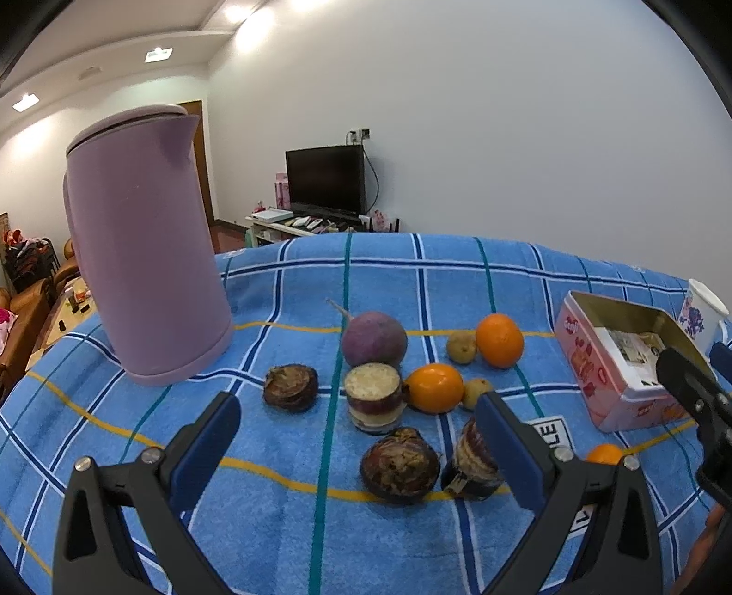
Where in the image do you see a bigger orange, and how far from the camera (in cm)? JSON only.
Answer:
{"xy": [500, 340], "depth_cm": 20.9}

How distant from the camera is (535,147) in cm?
99.5

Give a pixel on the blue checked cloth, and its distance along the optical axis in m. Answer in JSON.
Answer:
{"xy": [282, 534], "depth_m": 0.104}

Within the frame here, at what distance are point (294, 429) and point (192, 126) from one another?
0.786ft

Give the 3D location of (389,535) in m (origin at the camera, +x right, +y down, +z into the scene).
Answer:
(0.014, 0.124, 0.109)

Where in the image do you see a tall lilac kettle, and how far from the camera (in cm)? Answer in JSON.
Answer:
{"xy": [143, 271], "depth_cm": 16.6}

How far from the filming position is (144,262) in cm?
16.5

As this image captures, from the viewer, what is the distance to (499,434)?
0.082m

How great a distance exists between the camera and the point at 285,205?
2267 millimetres

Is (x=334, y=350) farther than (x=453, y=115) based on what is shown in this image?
No

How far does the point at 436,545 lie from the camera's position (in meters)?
0.101

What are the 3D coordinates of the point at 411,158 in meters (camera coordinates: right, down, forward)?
(0.262, -0.800, 1.476)

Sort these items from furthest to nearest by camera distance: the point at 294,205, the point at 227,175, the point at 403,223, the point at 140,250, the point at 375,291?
the point at 227,175, the point at 294,205, the point at 403,223, the point at 375,291, the point at 140,250

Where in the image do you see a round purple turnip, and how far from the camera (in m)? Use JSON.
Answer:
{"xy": [374, 339], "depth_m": 0.196}

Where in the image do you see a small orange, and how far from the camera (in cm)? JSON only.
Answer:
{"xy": [435, 386], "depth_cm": 17.9}

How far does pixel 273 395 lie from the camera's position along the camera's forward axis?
178mm

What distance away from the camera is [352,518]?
0.118 metres

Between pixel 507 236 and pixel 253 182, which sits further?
pixel 253 182

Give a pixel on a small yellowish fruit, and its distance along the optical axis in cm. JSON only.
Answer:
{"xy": [462, 347], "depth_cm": 22.6}

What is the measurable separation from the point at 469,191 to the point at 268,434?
1.458 m

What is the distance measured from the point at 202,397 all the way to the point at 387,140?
1710 mm

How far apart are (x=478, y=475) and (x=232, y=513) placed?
137mm

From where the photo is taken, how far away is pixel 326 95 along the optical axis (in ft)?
5.461
